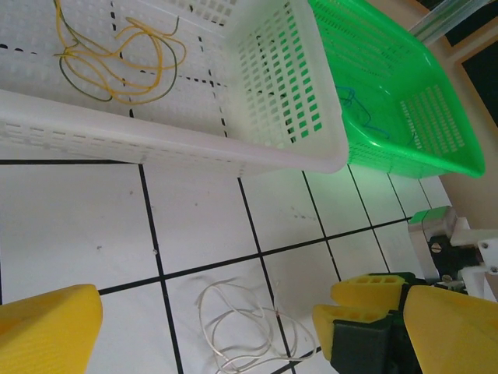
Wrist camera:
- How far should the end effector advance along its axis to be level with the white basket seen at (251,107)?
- 10.8 in
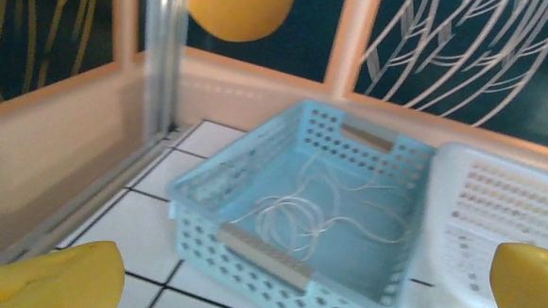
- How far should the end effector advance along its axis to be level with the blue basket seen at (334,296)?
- 4.7 in
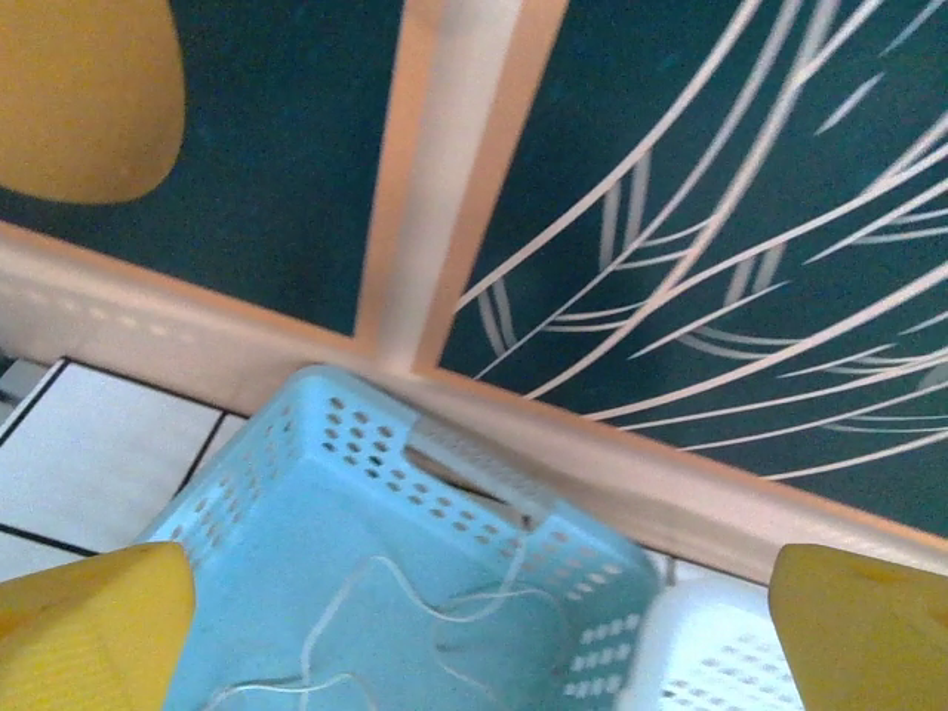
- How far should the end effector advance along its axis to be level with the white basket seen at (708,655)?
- 4.7 in
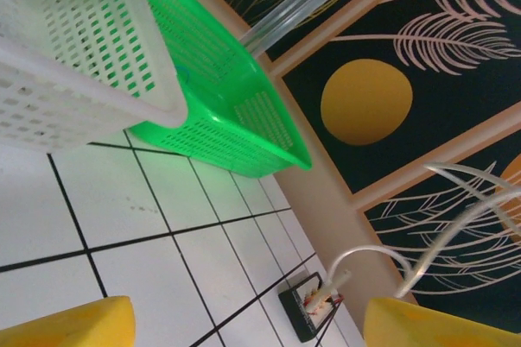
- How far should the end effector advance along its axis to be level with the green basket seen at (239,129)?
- 11.0 in
